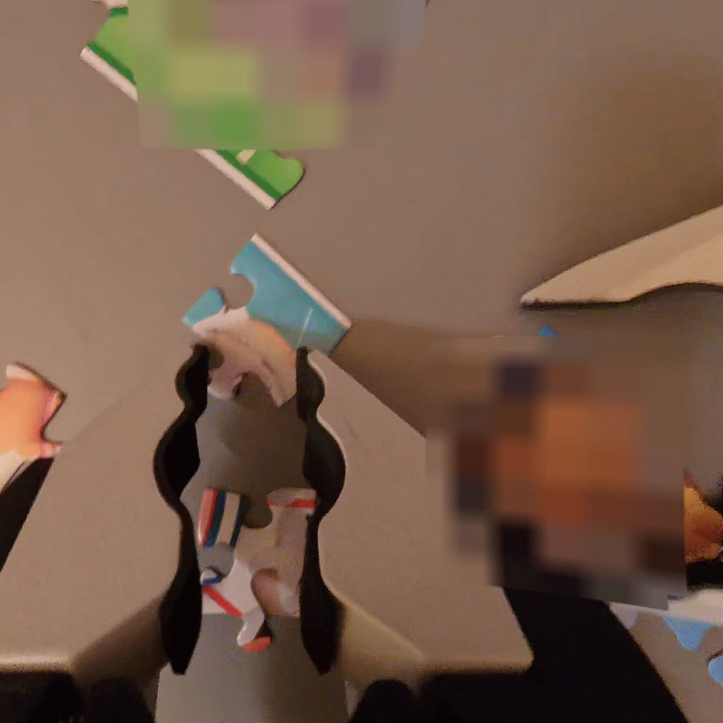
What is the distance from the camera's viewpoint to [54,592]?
6.2 cm

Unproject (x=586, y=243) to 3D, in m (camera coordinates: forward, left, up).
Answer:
(0.182, -0.064, 0.034)

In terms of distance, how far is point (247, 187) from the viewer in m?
0.153

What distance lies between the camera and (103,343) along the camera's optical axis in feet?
0.460

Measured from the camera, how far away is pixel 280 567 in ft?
0.496

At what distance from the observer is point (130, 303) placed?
0.143 m

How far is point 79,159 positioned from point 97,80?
0.073ft

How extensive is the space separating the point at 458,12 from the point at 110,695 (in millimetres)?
190

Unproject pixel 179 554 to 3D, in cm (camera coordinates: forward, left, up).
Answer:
(7.1, 2.7, -2.8)

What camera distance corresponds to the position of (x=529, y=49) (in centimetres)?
17.8

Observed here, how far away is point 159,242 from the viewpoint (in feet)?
0.479

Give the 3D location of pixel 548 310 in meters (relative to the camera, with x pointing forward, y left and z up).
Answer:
(0.178, -0.053, 0.014)

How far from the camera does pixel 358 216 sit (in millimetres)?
162

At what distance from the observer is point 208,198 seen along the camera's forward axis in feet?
0.493
